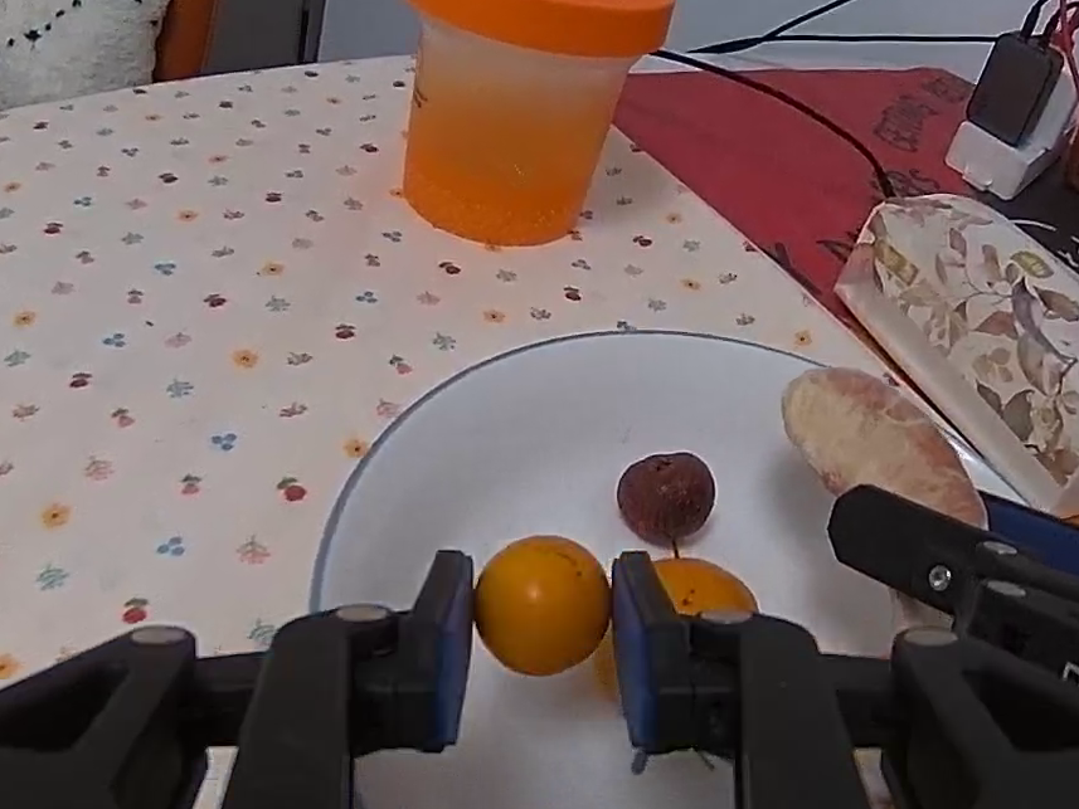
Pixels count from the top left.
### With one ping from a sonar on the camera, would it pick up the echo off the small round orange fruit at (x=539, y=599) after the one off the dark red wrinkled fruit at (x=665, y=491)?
no

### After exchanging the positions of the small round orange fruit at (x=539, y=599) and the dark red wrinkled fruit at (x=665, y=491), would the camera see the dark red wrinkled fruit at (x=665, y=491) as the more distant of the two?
no

